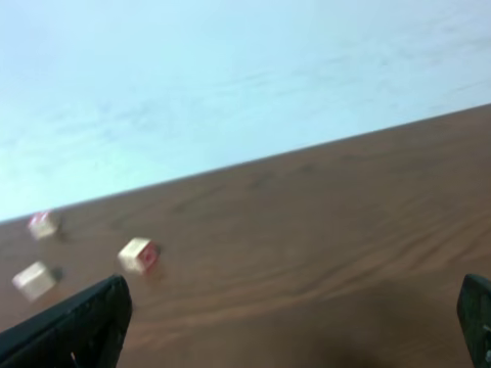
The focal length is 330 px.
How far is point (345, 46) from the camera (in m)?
0.567
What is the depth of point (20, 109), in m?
0.528
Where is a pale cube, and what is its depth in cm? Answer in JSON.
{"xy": [33, 281], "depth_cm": 42.2}
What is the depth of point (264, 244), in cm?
43.9
